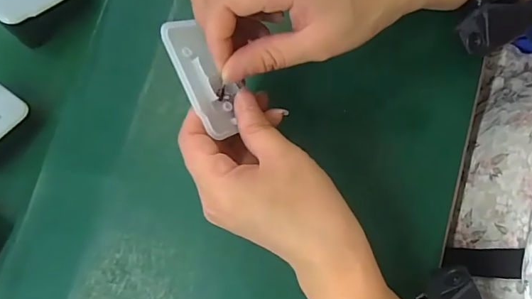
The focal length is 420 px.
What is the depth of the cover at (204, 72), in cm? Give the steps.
Endpoints: (176, 21), (233, 136)
Actual size: about 7.3 cm
Apparent size = sqrt((233 - 176)^2 + (136 - 21)^2) = 128 px
Distance = focal length * actual size / apparent size = 420 * 7.3 / 128 = 24.0 cm
